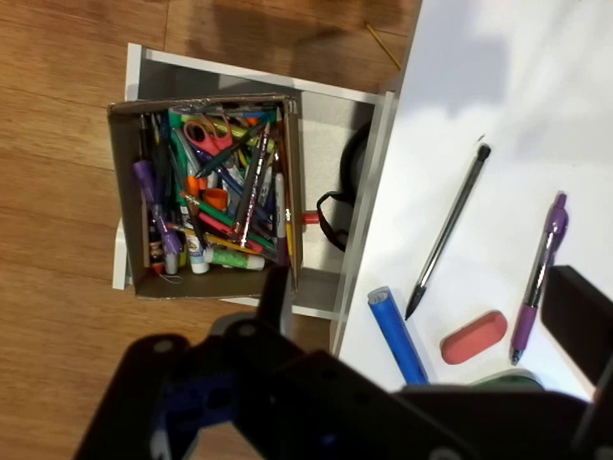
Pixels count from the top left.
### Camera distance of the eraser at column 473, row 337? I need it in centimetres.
36.9

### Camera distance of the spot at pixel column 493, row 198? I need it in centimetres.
34.5

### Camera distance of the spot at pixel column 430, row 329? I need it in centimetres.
37.8

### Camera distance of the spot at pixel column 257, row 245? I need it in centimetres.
62.3

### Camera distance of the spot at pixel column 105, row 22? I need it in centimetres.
105.5

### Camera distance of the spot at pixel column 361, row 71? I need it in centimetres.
104.5

